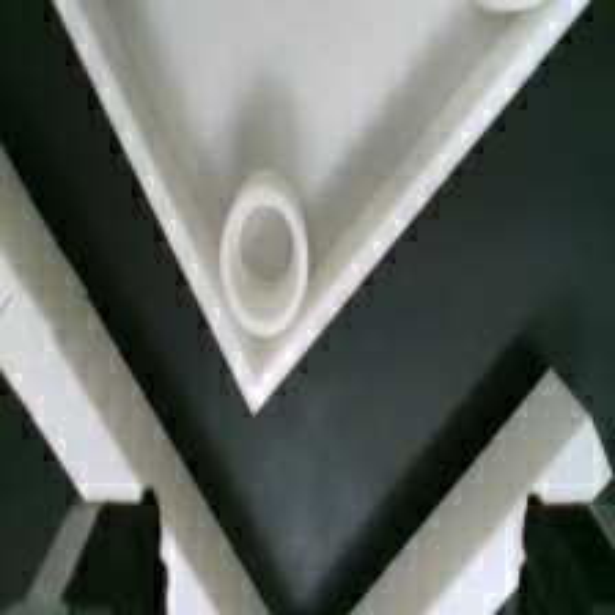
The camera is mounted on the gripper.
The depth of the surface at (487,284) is 195 millimeters.
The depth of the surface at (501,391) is 204 millimeters.
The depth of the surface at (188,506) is 194 millimeters.
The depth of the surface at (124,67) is 163 millimeters.
